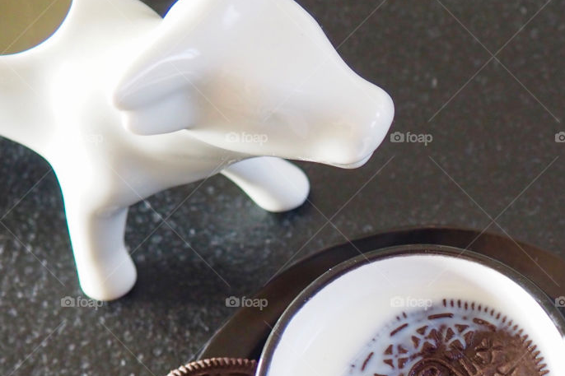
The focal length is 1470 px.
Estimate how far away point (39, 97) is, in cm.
33.2
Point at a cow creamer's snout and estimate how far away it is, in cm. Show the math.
Location: (352, 125)
Opposite edges: (325, 164), (378, 87)
Span in pixels = √((378 - 325)² + (164 - 87)²) = 93 px
Actual span ≈ 1.9 cm
Distance = focal length · actual span / span in pixels = 1470 · 1.9 / 93 = 30.0 cm
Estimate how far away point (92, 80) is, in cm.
32.4
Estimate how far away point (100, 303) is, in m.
0.381
